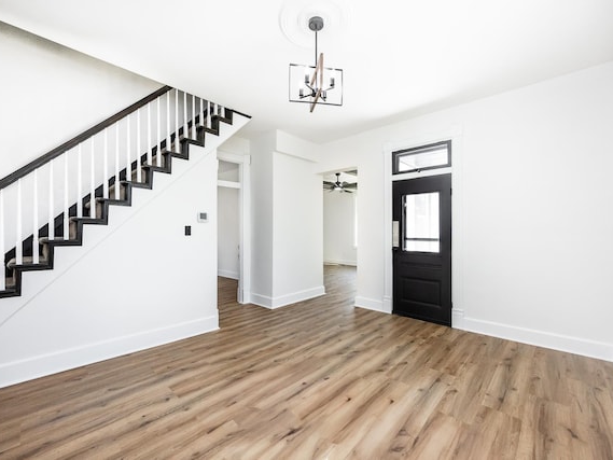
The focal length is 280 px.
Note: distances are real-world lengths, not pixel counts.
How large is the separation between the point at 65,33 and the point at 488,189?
473cm

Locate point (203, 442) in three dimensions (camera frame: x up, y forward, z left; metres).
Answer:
(-1.35, 1.79, 0.65)

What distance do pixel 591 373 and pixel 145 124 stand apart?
18.4ft

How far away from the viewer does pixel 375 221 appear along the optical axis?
4.68m

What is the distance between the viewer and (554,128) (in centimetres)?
307

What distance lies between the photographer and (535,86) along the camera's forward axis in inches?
125

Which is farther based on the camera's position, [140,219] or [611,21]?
[140,219]

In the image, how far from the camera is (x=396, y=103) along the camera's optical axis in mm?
3743

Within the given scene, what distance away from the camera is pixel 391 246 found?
448 centimetres

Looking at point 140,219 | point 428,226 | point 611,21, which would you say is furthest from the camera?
point 428,226

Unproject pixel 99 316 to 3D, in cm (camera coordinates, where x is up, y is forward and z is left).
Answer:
(-90, 295, 214)

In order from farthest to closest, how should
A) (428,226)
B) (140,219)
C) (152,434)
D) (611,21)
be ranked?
1. (428,226)
2. (140,219)
3. (611,21)
4. (152,434)

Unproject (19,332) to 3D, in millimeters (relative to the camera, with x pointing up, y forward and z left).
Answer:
(-906, 2528, 2530)

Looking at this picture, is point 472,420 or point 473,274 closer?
point 472,420

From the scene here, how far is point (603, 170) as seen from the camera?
9.17 ft

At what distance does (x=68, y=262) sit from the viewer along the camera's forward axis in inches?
108

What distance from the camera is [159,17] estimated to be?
2278 mm

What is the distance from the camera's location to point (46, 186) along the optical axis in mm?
3134

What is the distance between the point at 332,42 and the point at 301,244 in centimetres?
343

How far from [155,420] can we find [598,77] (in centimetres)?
510

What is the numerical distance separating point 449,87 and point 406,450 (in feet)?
11.8

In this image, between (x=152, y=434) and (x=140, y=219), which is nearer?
(x=152, y=434)

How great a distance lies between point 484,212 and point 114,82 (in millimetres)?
5047
